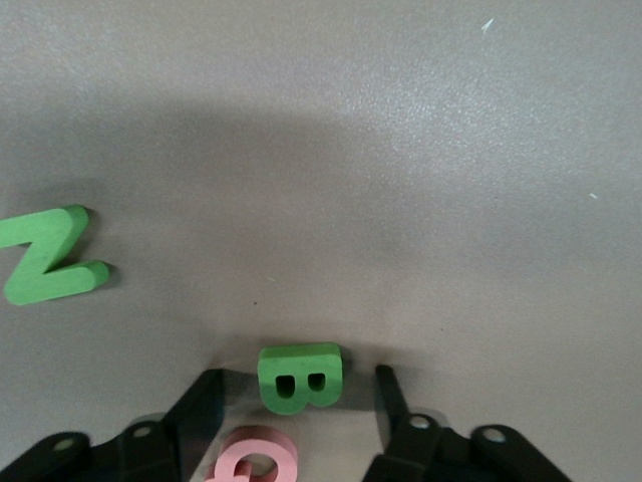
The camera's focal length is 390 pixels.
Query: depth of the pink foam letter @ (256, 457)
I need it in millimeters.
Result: I'd estimate 160 mm.
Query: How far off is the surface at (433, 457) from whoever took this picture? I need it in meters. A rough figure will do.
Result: The camera is 0.10 m from the surface at (433, 457).
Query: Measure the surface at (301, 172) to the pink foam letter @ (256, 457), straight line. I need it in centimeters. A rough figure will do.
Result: 12 cm or so.
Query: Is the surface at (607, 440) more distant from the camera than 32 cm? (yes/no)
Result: No
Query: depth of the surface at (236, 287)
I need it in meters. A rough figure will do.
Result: 0.14 m, roughly.
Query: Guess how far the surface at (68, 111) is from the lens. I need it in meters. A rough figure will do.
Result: I'd say 0.12 m.
